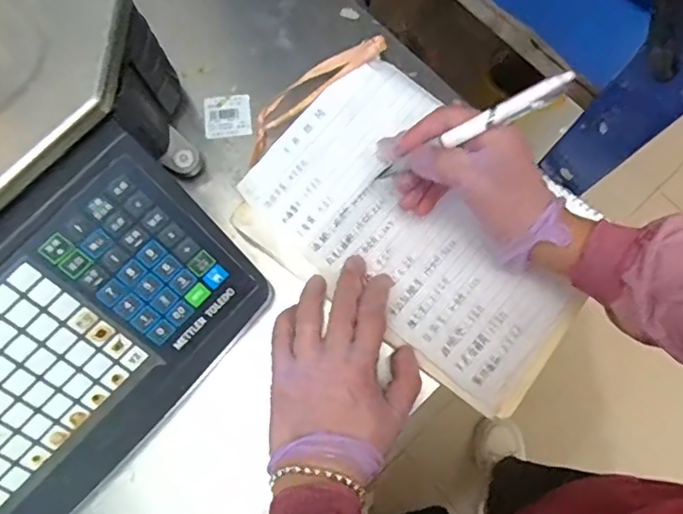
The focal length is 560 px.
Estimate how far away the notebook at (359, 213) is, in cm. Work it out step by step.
Edge pixels: (288, 128), (555, 349)
Actual size ≈ 27.0 cm
Size in pixels = sqrt((555 - 288)^2 + (349 - 128)^2) = 347 px
Depth = focal length * actual size / size in pixels = 560 * 27.0 / 347 = 43.6 cm
